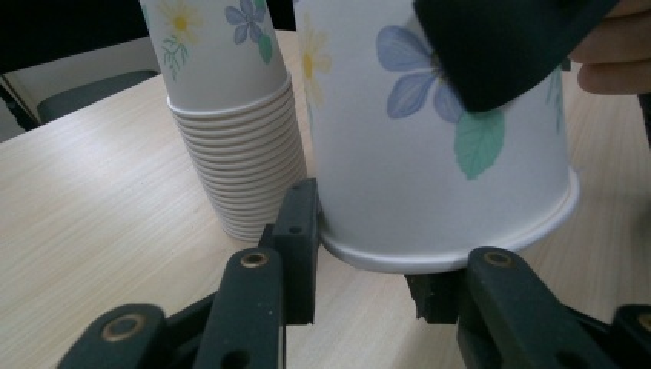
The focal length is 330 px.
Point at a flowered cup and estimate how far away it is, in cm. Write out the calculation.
Position in the image: (446, 180)
Opposite edges: (313, 142), (562, 113)
Size in the image = √((562 - 313)² + (142 - 113)²) = 251 px
Physical size ≈ 6.0 cm
Distance from the camera = focal length · physical size / size in the image = 330 · 6.0 / 251 = 7.9 cm
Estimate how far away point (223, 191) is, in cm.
21.0
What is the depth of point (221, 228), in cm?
25.0
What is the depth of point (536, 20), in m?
0.074
